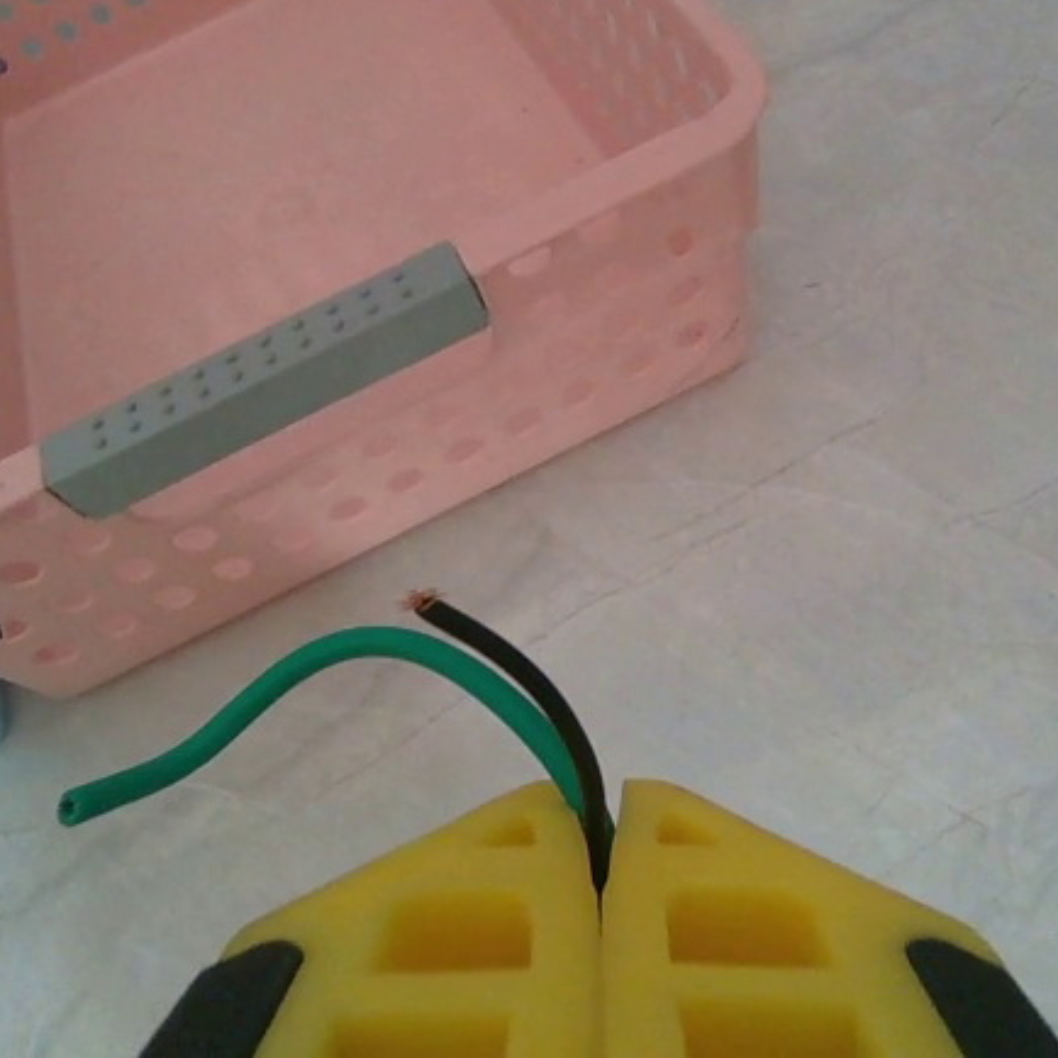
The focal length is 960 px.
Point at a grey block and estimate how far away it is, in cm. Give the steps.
Position in the image: (220, 405)
Endpoints: (55, 489), (472, 280)
Apparent span = √((472 - 55)² + (489 - 280)²) = 466 px
Real span ≈ 7.8 cm
Distance = focal length × real span / apparent span = 960 × 7.8 / 466 = 16.1 cm
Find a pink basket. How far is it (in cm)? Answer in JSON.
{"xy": [123, 145], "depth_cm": 34.9}
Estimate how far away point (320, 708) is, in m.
0.220
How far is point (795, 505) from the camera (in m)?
0.218
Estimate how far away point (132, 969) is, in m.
0.199
